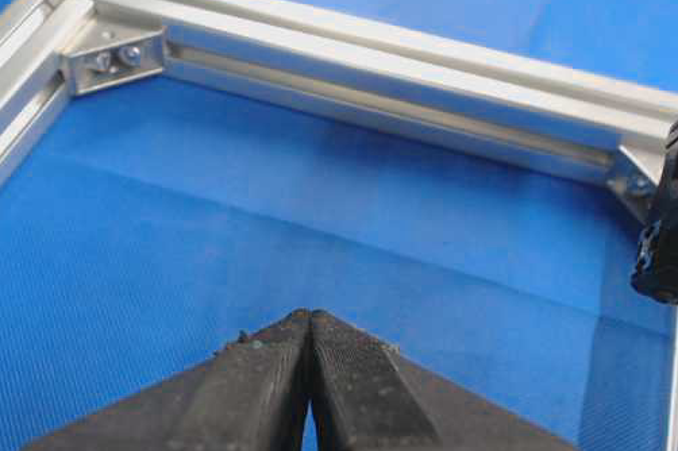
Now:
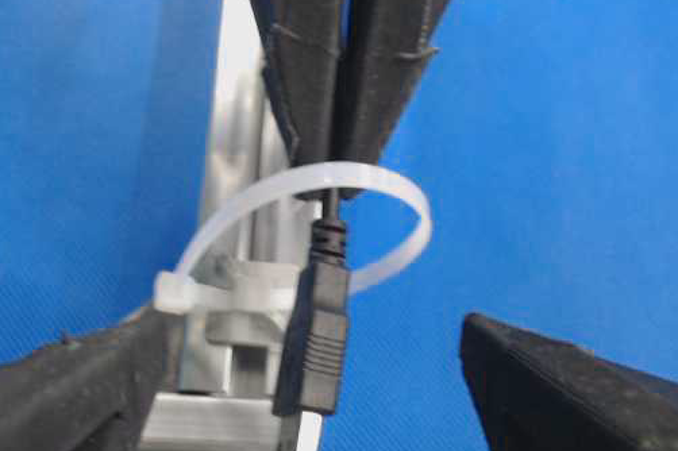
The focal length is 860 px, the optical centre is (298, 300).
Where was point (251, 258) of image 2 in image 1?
out of view
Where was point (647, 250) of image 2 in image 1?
out of view
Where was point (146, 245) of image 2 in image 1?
out of view
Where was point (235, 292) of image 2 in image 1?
out of view
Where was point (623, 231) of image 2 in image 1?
out of view
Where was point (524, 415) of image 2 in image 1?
on the gripper
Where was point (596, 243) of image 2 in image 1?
out of view
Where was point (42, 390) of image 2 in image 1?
on the gripper
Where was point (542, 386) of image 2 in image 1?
on the gripper
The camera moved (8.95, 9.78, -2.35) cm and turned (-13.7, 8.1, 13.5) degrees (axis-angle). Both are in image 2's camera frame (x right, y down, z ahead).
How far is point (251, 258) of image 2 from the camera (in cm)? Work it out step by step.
Match in image 1: out of view, so can't triangulate
Depth ~ 19.5 cm
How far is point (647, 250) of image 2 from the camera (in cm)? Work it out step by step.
Match in image 1: out of view, so can't triangulate
Depth ~ 23.3 cm
